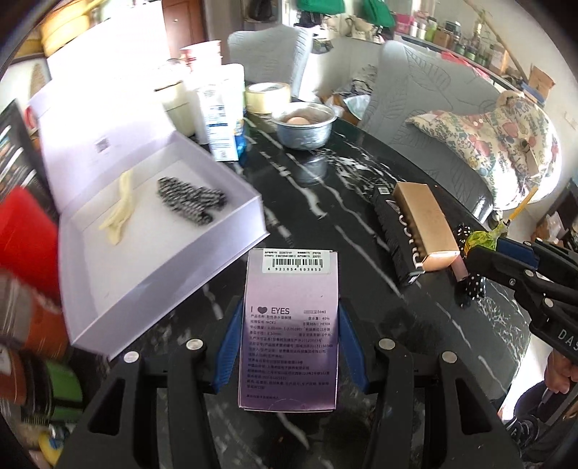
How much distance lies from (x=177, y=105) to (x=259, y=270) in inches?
13.85

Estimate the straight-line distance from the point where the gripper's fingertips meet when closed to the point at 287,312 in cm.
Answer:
2.1

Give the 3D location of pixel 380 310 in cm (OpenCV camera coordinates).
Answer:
(8.5, 6.1, 18.6)

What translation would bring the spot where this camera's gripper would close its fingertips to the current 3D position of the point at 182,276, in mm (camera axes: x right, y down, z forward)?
(-89, -7, 42)

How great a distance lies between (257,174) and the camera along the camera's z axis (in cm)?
28.9

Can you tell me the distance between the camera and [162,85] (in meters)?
0.25

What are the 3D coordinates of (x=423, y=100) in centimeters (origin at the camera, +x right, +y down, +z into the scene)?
(31.7, -33.5, 36.2)

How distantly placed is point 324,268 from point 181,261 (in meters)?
0.11

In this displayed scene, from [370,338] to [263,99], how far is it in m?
0.46

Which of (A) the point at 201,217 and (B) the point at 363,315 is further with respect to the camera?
(A) the point at 201,217

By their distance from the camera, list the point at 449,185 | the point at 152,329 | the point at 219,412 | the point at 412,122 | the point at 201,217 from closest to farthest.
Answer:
1. the point at 219,412
2. the point at 152,329
3. the point at 201,217
4. the point at 412,122
5. the point at 449,185

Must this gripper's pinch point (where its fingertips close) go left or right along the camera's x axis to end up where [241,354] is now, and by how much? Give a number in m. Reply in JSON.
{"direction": "left", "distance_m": 0.023}

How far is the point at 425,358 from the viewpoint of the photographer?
0.07m

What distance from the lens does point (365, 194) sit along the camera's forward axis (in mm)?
267

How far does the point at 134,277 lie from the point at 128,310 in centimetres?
7.1

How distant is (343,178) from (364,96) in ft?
5.62

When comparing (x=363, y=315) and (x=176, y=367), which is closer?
(x=176, y=367)

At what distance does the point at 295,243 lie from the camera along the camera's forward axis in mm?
227

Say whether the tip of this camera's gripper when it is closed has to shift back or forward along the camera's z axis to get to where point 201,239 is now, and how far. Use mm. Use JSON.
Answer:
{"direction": "forward", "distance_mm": 34}

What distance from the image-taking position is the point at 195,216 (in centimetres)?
22.5

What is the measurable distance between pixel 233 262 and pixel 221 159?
178 millimetres

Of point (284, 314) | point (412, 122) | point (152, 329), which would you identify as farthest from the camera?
point (412, 122)

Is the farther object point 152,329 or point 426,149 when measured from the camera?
point 426,149

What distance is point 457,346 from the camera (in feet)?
0.51

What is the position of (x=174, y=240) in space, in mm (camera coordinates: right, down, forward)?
(-128, -4, 226)

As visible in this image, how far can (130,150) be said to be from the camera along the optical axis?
242 mm

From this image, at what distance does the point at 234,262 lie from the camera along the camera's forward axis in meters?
0.21
